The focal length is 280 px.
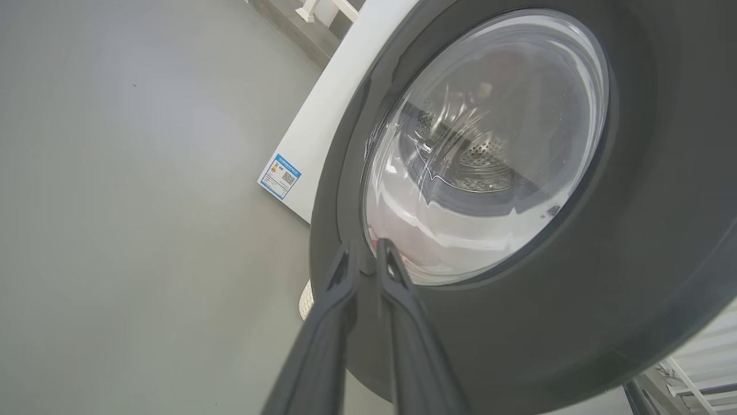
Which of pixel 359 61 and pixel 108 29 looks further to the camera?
pixel 108 29

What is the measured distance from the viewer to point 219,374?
487 millimetres

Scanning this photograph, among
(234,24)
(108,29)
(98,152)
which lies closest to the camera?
(98,152)

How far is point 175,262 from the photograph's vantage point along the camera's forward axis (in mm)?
540

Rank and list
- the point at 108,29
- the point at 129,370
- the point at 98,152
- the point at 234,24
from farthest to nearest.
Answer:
the point at 234,24
the point at 108,29
the point at 98,152
the point at 129,370

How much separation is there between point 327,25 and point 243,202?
3.089ft

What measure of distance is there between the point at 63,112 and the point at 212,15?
70.5 centimetres

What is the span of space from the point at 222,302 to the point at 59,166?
402 mm

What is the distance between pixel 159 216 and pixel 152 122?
0.855 feet

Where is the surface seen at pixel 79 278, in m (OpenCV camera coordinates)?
(-0.473, 0.116, 0.441)

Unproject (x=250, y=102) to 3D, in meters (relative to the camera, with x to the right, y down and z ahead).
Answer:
(-0.382, -0.341, 0.899)

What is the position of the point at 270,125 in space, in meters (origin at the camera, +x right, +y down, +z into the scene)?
(-0.313, -0.264, 0.896)

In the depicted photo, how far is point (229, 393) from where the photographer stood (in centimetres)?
47.9

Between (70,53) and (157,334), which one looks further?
(70,53)

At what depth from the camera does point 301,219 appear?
0.772m

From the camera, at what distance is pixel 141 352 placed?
0.440m

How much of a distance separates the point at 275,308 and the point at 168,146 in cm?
45.8

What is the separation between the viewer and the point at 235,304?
0.562 meters

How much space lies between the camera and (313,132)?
0.583 metres

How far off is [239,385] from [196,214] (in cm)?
35.5

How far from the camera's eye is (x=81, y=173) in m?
0.519

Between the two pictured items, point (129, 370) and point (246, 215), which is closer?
point (129, 370)

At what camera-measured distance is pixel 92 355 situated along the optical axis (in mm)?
403
